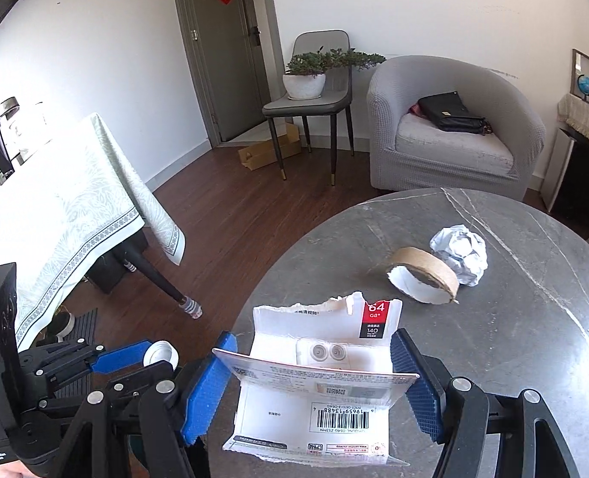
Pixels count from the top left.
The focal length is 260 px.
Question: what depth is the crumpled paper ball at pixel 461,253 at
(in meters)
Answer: about 0.17 metres

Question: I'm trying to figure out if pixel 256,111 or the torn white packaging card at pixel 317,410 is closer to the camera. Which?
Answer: the torn white packaging card at pixel 317,410

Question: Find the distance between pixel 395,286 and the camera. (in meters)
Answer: about 0.20 metres

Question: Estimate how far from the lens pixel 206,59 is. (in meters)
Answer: about 1.77 metres

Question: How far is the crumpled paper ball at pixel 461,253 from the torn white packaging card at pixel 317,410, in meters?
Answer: about 0.16 metres

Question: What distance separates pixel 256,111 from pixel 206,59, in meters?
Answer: about 0.82 metres

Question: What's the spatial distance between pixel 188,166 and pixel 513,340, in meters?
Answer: about 2.28 metres

